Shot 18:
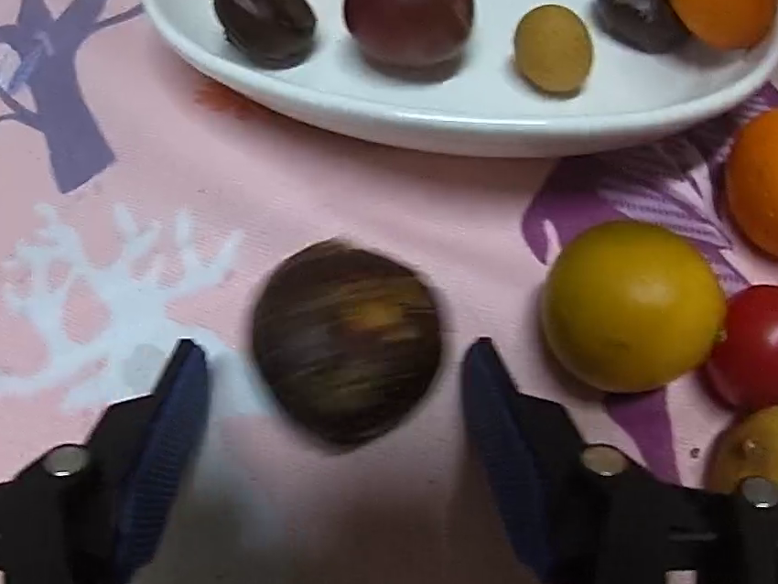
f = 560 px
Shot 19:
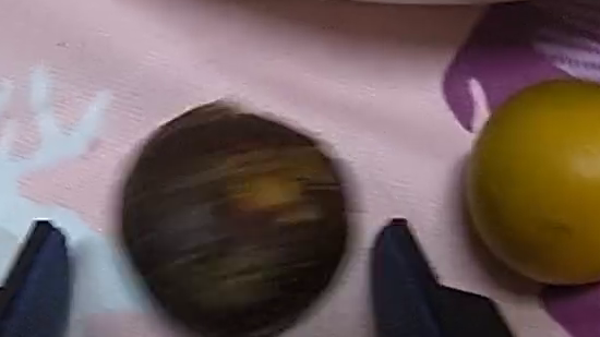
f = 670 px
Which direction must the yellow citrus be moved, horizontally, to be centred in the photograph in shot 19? left
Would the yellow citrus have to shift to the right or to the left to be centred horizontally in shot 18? left
